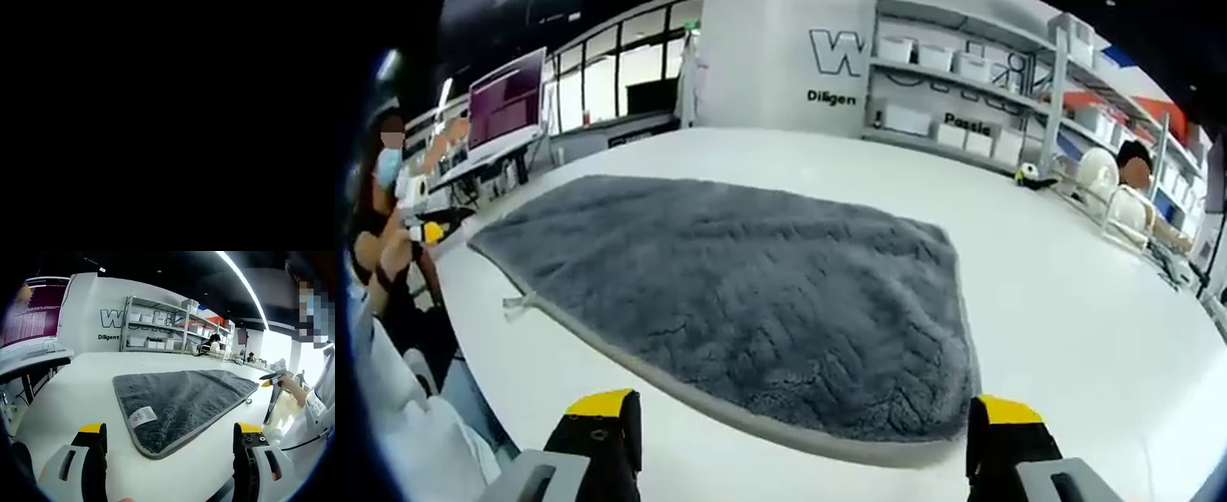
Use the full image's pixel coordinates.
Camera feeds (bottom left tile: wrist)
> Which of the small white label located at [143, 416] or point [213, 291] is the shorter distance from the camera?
small white label located at [143, 416]
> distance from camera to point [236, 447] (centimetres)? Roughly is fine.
7
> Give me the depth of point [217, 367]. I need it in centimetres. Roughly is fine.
86
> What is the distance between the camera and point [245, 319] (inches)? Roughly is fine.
160
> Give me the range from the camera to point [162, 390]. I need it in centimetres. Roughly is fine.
31
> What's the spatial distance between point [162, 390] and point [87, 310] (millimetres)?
2754
